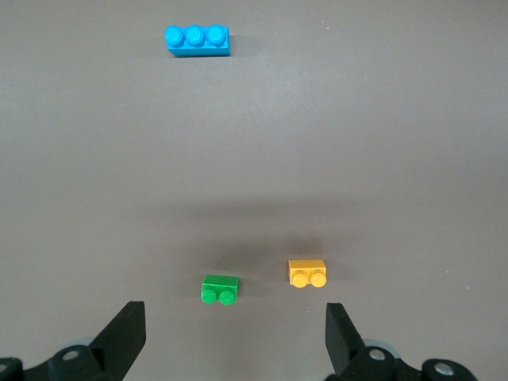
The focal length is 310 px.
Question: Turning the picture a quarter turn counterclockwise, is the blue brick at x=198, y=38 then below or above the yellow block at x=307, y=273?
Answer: below

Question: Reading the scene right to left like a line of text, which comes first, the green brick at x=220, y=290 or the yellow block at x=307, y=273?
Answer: the yellow block

